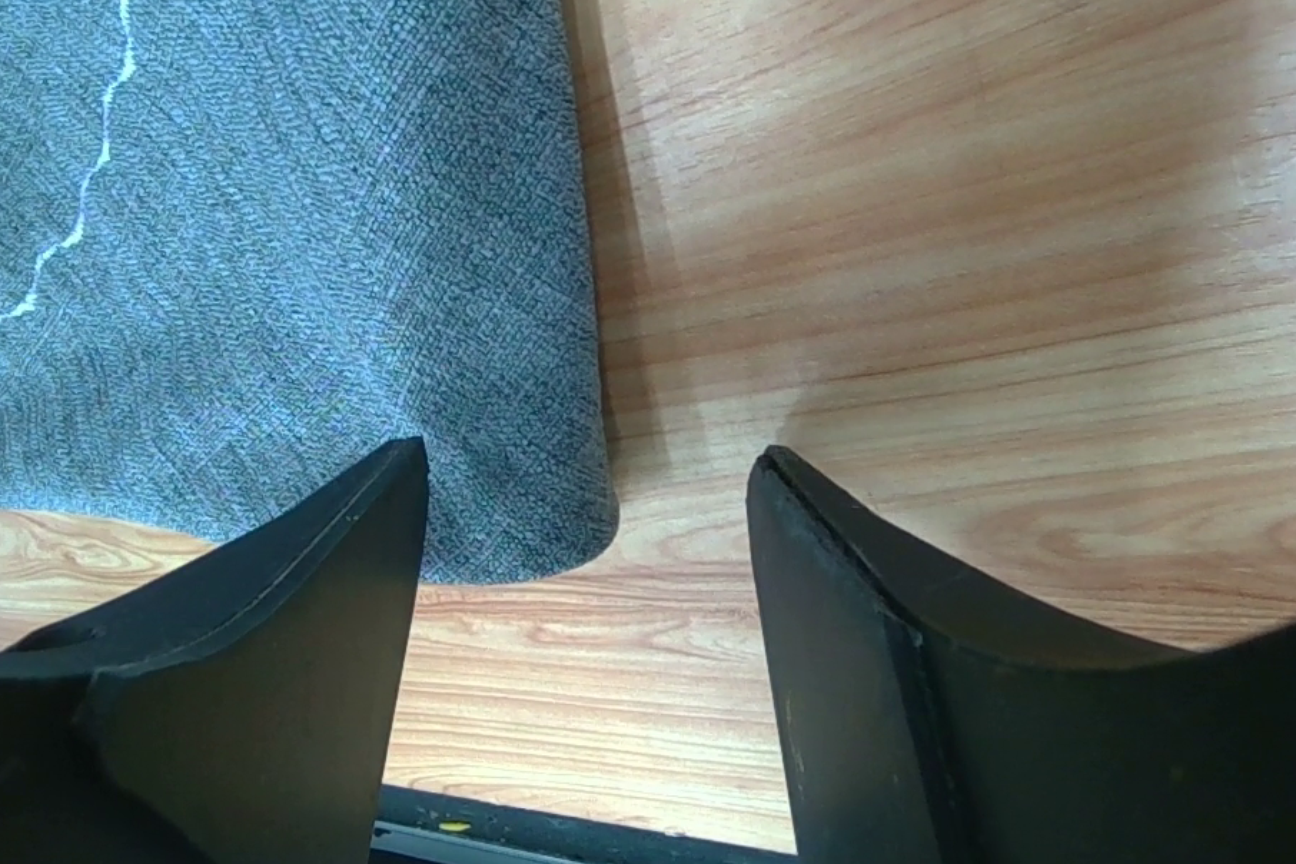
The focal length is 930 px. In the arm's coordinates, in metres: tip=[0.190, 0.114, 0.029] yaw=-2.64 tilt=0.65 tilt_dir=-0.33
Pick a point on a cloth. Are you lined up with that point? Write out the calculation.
Cloth: at (188, 57)
Going straight down, the gripper lands at: (586, 460)
Gap right in the image ≈ -0.081 m
Gap up in the image ≈ 0.059 m
Image right, in the arm's axes = (cos(yaw), sin(yaw)) = (cos(-2.64), sin(-2.64)) = (-0.877, -0.481)
Image up, in the arm's axes = (-sin(yaw), cos(yaw)) = (0.481, -0.877)
Move = gap right × image right + gap up × image up = -0.081 × (-0.877, -0.481) + 0.059 × (0.481, -0.877) = (0.099, -0.013) m
Goal = tip + move = (0.190, 0.114) + (0.099, -0.013) = (0.289, 0.101) m
Length of the move = √(0.099² + (-0.013)²) = 0.100 m
Lined up (within 0.02 m)? 0.100 ≥ 0.02, so no
